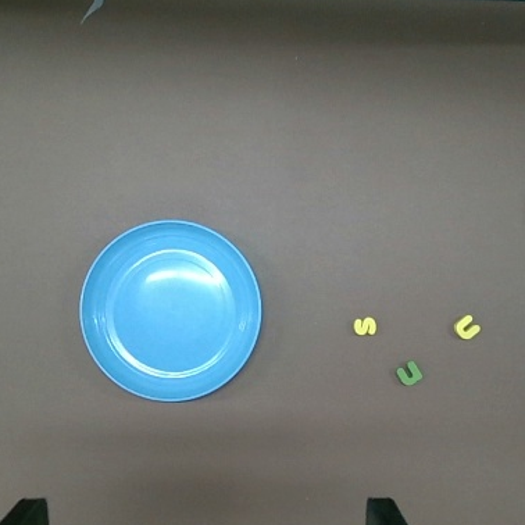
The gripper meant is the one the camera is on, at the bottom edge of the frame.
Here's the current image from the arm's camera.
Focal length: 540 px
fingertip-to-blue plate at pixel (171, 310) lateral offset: Left: 7.1 cm.
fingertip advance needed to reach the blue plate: 44.2 cm.
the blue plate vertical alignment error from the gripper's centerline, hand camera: Up: 1.9 cm.
